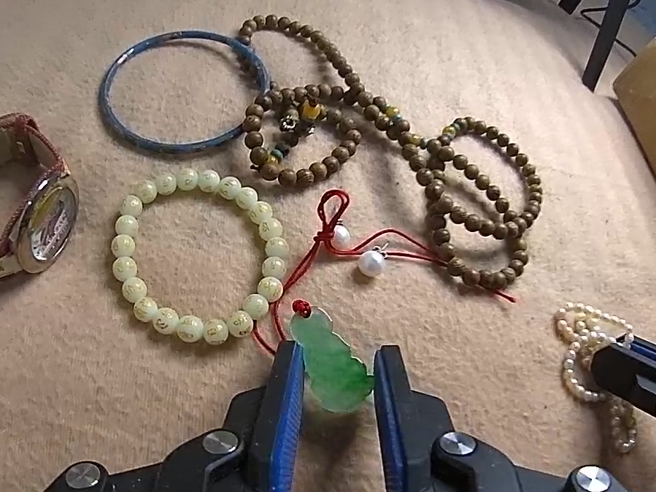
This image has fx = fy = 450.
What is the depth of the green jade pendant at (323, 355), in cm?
13.3
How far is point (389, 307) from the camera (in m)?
0.148
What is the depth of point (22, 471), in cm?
9.1
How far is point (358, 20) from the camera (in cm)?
22.8
